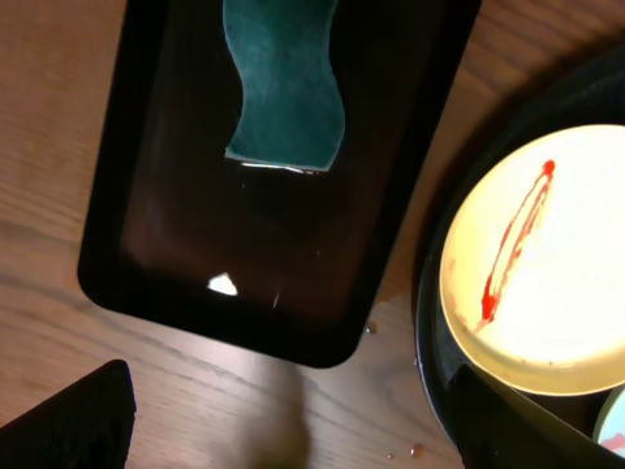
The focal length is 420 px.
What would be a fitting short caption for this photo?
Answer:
Tabletop with trays and dishes
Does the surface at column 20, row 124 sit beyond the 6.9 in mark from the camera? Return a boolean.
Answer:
true
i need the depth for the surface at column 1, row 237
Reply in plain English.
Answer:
From where the picture was taken, the surface at column 1, row 237 is about 11.7 in away.
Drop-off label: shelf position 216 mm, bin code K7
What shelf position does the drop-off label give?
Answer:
The label gives a shelf position of 216 mm.
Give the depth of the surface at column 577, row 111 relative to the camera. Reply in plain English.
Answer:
The surface at column 577, row 111 lies at roughly 11.3 in from the camera.
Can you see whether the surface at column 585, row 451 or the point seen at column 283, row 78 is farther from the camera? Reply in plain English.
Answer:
Of the surface at column 585, row 451 and the point seen at column 283, row 78, the more distant from the viewpoint is the point seen at column 283, row 78.
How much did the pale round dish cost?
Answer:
The photo can't tell us what the dish cost.
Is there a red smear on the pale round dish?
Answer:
Yes, the pale round dish has a red smear on it.
